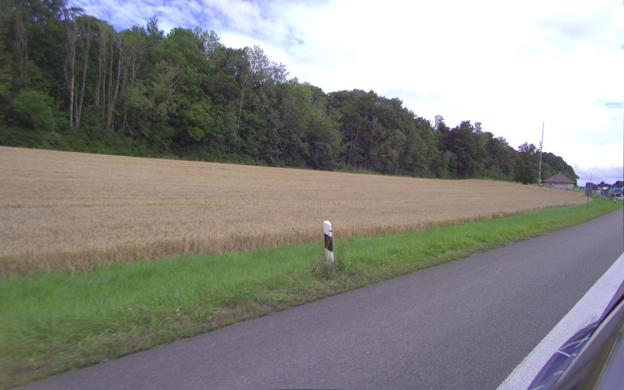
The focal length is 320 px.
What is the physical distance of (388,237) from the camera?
44.7 feet

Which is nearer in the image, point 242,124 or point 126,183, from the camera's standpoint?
point 126,183

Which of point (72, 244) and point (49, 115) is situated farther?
point (49, 115)

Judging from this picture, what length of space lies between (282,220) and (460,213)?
602 inches

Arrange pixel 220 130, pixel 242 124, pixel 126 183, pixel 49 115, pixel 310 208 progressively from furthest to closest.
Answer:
1. pixel 242 124
2. pixel 220 130
3. pixel 49 115
4. pixel 126 183
5. pixel 310 208

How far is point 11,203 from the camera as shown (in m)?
11.8

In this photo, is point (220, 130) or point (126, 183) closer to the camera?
point (126, 183)

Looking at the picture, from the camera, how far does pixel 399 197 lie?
32.3 m

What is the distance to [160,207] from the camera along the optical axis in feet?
47.6

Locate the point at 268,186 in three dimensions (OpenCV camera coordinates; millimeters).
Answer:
(-3489, -415, 28494)

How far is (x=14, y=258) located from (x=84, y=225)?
3.22 metres

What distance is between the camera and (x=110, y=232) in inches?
373

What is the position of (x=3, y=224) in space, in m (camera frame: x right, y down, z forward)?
(-8.81, 0.93, 9.35)

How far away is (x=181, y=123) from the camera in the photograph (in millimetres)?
59796

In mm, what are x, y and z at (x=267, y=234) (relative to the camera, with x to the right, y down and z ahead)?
(-1425, 1488, 11470)

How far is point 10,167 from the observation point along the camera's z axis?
2205cm

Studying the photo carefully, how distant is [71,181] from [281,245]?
1496cm

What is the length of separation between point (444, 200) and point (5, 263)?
114 feet

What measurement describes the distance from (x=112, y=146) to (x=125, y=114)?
6644mm

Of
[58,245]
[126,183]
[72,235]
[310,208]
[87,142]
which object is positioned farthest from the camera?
[87,142]

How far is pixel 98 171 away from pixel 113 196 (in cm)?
1283

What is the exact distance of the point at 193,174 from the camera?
3301 centimetres

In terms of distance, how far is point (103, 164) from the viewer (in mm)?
31102
